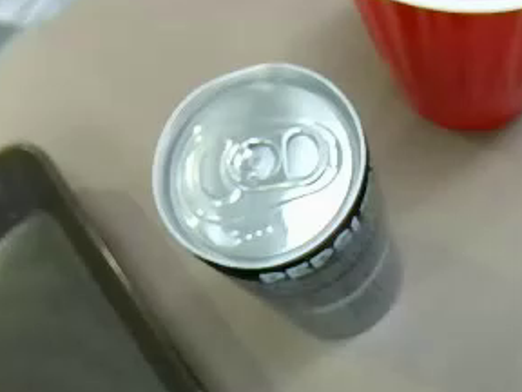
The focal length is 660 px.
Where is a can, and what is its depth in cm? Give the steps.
Location: (265, 182)
Edges: (172, 235), (373, 181)
Span in the image = sqrt((373 - 172)^2 + (235 - 181)^2) = 208 px
Actual span: about 4.7 cm
Distance from the camera = focal length * actual span / span in the image = 660 * 4.7 / 208 = 14.9 cm
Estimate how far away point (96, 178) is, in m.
0.282
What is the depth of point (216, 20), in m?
0.292
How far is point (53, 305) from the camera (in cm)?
27.1
